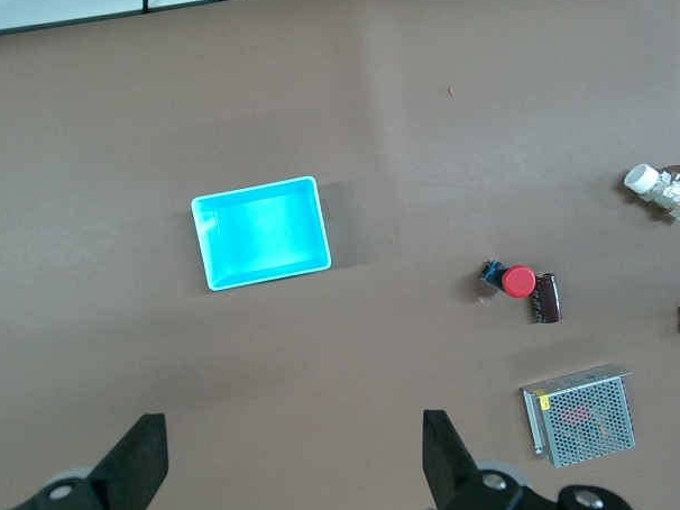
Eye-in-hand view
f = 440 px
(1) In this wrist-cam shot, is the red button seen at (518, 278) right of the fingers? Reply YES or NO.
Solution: YES
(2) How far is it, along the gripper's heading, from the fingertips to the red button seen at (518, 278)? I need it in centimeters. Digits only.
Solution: 34
